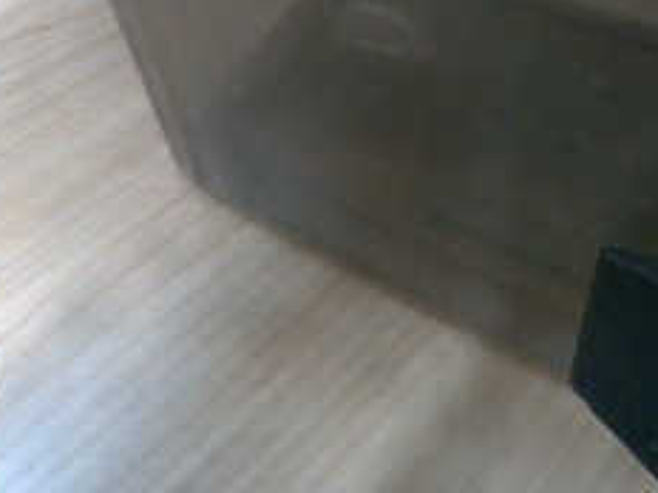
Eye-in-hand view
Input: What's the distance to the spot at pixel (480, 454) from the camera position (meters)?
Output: ~0.139 m
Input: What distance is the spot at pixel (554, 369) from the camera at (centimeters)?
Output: ~15.0 cm
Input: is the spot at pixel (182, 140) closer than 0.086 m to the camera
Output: no
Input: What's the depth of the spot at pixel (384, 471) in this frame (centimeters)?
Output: ~13.5 cm
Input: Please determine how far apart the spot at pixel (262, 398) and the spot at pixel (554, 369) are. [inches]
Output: ~2.6 in
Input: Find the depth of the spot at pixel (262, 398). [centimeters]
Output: ~14.1 cm
